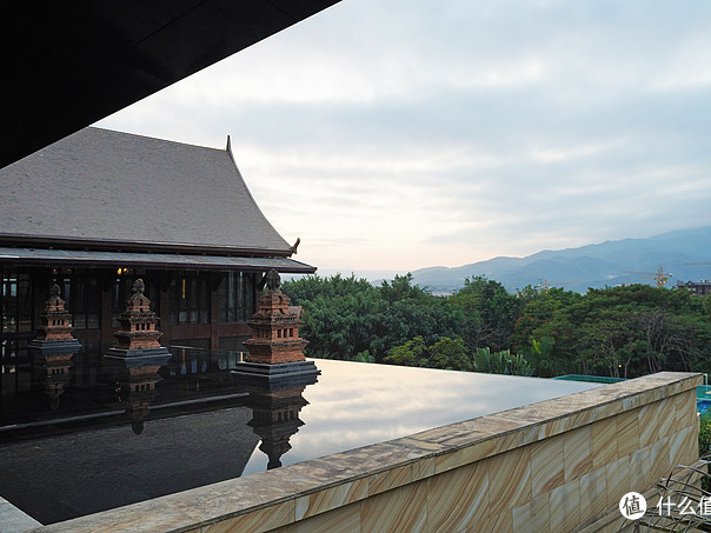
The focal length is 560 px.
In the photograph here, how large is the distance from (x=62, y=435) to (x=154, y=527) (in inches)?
113

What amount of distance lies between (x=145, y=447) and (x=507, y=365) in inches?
801

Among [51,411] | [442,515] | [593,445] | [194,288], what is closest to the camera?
[442,515]

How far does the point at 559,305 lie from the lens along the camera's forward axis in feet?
99.3

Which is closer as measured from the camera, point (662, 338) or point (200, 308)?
point (200, 308)

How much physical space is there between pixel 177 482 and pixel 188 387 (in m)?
3.73

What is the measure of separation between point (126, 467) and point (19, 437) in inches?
66.2

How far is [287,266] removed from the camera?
1917 centimetres

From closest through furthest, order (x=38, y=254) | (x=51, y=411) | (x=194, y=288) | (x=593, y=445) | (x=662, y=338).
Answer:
(x=593, y=445) → (x=51, y=411) → (x=38, y=254) → (x=194, y=288) → (x=662, y=338)

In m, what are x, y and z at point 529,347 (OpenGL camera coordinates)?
(8.87, -4.16, -28.52)

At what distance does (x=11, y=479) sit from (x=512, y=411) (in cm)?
363

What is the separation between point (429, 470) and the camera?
136 inches

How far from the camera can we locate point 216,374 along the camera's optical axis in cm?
792

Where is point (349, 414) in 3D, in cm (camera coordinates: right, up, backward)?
(-6, -135, -514)

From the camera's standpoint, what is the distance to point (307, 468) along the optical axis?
10.6ft

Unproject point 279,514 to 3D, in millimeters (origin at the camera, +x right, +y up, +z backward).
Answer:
(-369, -1211, -2754)

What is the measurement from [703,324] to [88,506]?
29.7m

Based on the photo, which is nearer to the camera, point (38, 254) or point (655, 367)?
point (38, 254)

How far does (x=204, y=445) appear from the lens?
13.9 feet

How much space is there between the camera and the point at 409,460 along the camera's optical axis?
3326 mm

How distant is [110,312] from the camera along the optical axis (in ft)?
56.6

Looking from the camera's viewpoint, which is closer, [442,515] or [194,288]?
[442,515]

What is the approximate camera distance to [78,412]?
574cm
